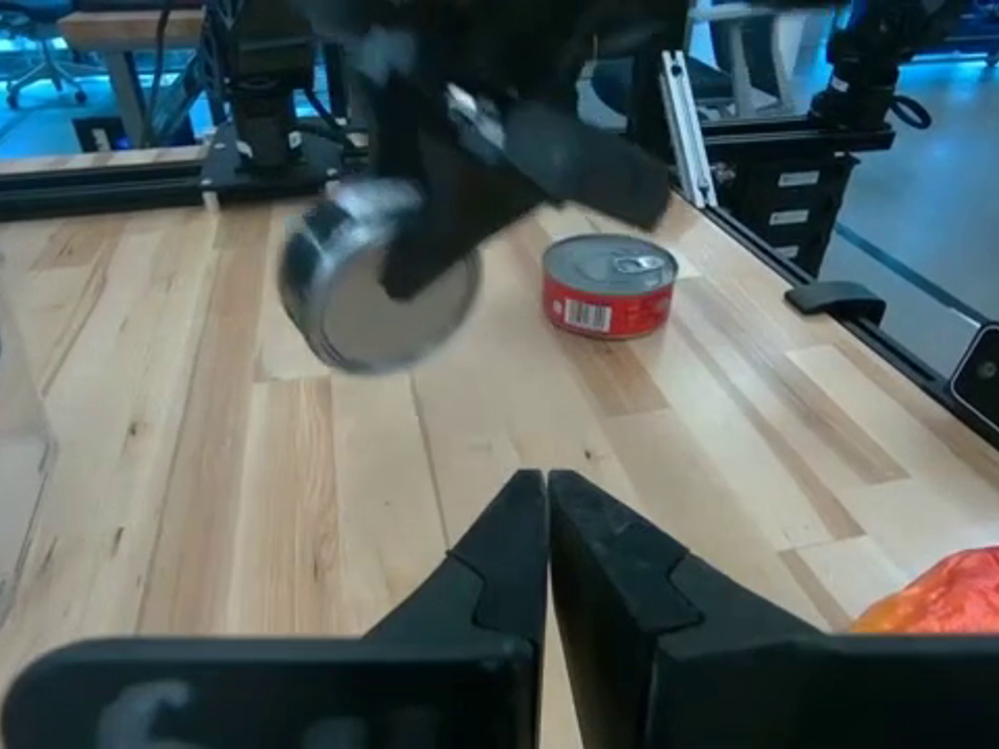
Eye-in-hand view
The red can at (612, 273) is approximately 7.7 cm in width.
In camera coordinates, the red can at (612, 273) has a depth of 41.4 cm.
